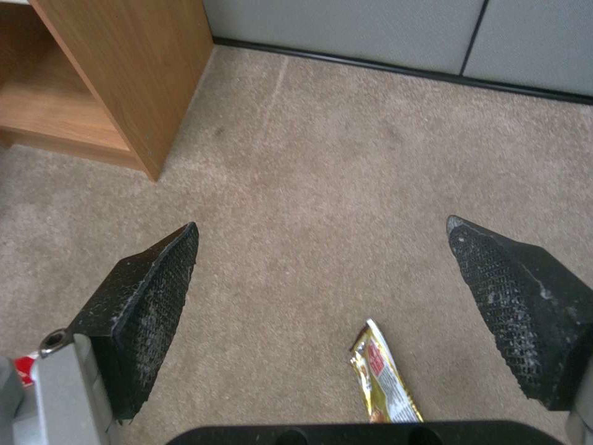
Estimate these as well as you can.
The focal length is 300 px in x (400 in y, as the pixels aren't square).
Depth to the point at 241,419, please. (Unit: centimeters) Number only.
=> 43.5
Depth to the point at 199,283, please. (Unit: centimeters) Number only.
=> 51.1
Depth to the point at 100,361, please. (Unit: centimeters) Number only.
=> 7.5
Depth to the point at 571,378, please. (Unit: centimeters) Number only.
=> 7.5
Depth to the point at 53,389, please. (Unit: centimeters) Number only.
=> 6.3
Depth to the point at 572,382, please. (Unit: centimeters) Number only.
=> 7.5
